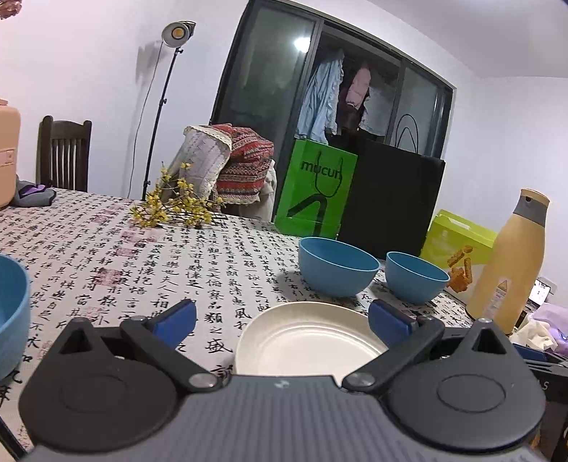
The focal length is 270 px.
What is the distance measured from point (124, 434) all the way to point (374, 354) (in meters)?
0.31

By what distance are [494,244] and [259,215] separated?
113.0 centimetres

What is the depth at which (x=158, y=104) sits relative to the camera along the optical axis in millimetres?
1613

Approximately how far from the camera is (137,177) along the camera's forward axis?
5.699 ft

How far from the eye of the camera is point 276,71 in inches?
80.16

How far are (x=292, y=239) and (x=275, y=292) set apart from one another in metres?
0.34

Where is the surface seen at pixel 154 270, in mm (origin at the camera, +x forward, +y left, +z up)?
(391, 205, -62)

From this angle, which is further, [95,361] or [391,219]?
[391,219]

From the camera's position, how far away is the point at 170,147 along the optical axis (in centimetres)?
177.8

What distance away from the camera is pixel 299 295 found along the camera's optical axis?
44.4cm

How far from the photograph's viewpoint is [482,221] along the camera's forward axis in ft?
7.67

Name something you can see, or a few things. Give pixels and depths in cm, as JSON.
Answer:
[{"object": "tall yellow thermos", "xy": [510, 262], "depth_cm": 41.9}]

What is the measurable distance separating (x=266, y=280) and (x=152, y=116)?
1.73 meters

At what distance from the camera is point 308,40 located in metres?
1.98

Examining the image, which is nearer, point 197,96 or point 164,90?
point 164,90

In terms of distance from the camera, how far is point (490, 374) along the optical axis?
47mm

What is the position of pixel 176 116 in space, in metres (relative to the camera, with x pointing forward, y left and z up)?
(1.730, 0.782, 0.835)

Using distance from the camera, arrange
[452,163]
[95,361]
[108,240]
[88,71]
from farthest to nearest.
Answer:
[452,163] → [88,71] → [108,240] → [95,361]
